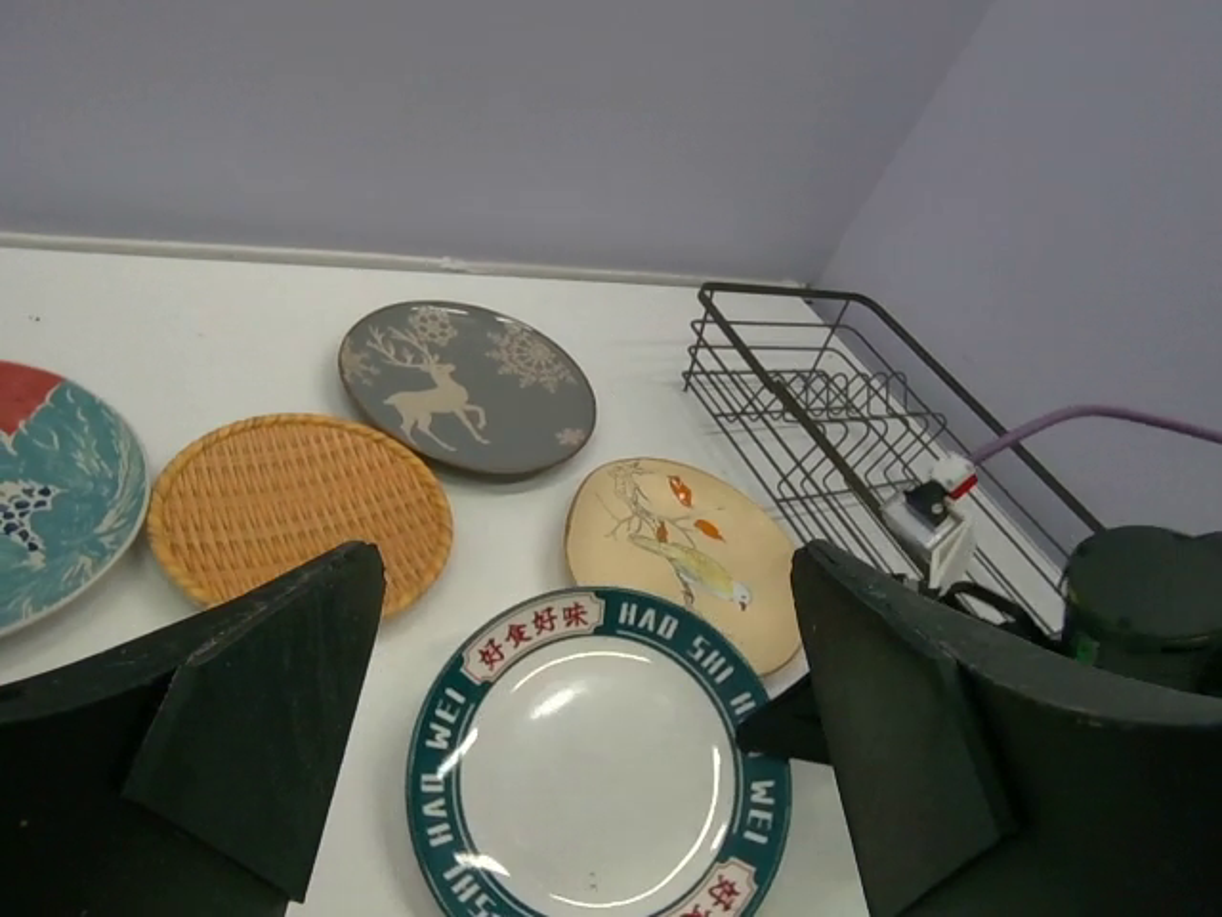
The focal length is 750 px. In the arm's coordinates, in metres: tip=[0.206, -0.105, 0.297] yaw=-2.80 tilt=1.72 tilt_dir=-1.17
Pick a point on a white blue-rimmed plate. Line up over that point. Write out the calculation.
White blue-rimmed plate: at (583, 784)
Where the gripper would land: below the picture
Gap right in the picture ≈ 0.088 m
Gap up in the picture ≈ 0.086 m
Picture right, in the arm's axes = (cos(yaw), sin(yaw)) = (cos(-2.80), sin(-2.80)) = (-0.942, -0.335)
Picture up, in the arm's axes = (-sin(yaw), cos(yaw)) = (0.335, -0.942)
Move = gap right × picture right + gap up × picture up = 0.088 × (-0.942, -0.335) + 0.086 × (0.335, -0.942) = (-0.054, -0.110) m
Target = tip + move = (0.206, -0.105) + (-0.054, -0.110) = (0.152, -0.215) m
Distance to move = √((-0.054)² + (-0.110)²) = 0.123 m
Lined up already (within 0.02 m)? 0.123 ≥ 0.02, so no
